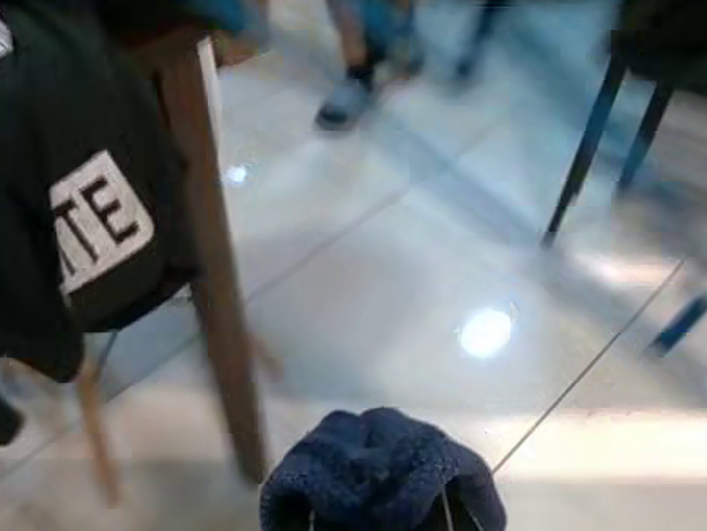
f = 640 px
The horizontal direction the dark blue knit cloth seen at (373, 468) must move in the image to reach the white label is left.
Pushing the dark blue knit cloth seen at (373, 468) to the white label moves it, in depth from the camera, farther
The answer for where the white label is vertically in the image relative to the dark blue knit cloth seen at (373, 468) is up.
